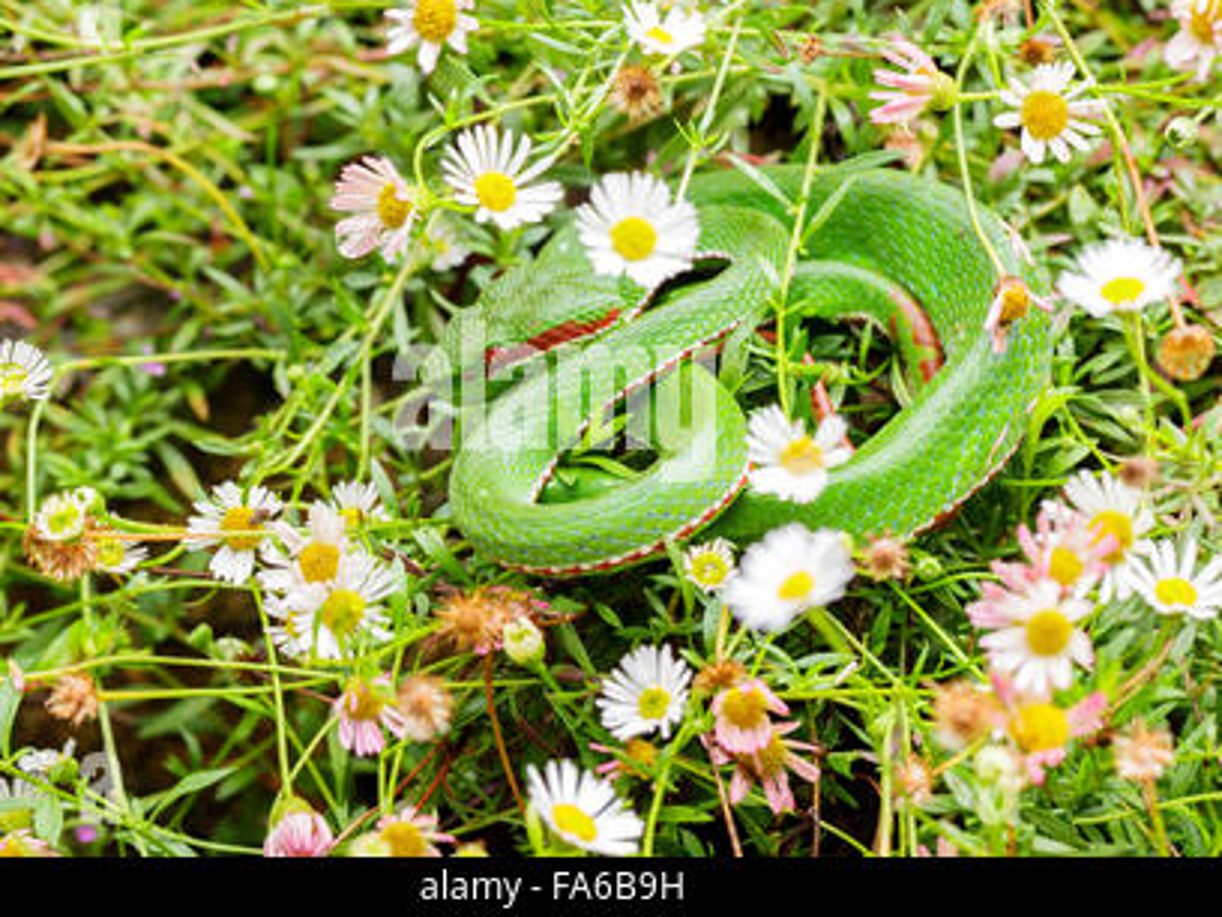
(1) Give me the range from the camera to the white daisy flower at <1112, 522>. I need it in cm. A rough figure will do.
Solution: ~29 centimeters
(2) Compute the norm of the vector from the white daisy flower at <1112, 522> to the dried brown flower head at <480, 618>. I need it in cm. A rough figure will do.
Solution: ~10 centimeters
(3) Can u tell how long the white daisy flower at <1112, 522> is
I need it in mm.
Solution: ~19 millimeters
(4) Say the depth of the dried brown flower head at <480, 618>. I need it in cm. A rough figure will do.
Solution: ~30 centimeters
